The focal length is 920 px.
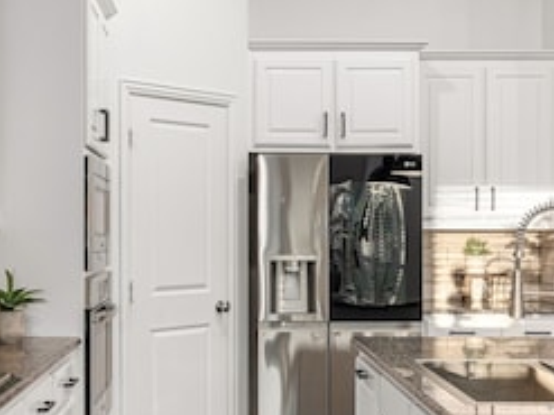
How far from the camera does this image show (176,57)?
4929 mm

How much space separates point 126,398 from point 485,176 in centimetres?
248

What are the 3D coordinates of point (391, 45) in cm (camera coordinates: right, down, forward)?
(65, -91, 530)

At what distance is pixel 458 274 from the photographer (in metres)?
5.71

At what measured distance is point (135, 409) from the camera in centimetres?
462

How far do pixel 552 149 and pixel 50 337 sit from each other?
330 cm

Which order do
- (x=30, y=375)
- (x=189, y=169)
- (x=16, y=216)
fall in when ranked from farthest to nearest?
(x=189, y=169)
(x=16, y=216)
(x=30, y=375)

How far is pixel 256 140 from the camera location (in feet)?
17.4

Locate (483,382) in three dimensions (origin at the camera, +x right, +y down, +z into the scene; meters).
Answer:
(0.66, 0.57, 2.97)

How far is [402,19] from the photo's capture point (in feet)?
19.3

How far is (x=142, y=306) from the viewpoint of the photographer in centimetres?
468

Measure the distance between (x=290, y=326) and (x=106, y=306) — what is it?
4.10ft

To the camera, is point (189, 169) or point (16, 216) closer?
point (16, 216)

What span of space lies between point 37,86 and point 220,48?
1626 mm

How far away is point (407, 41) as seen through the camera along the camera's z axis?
18.5 ft

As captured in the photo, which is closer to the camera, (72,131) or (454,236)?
(72,131)

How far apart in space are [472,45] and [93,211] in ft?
9.96

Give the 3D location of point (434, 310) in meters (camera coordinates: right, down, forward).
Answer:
(0.96, 0.63, 5.64)

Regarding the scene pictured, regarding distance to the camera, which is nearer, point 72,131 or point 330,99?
point 72,131

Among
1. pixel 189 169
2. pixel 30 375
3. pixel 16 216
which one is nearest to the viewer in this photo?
pixel 30 375

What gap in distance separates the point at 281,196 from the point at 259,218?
0.17m

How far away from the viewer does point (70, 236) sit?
3.65 meters

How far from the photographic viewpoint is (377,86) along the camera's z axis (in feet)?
17.4
